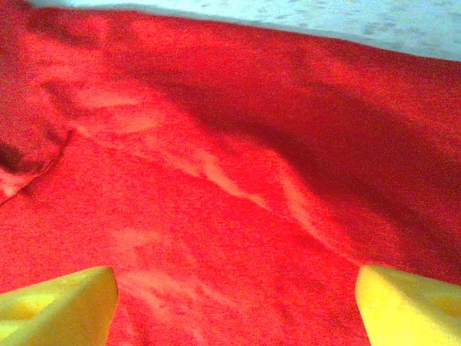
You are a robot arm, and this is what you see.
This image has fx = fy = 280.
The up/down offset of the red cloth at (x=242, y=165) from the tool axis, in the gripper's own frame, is 0.3 inches up.
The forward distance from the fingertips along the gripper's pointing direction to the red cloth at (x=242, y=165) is 3.0 inches.
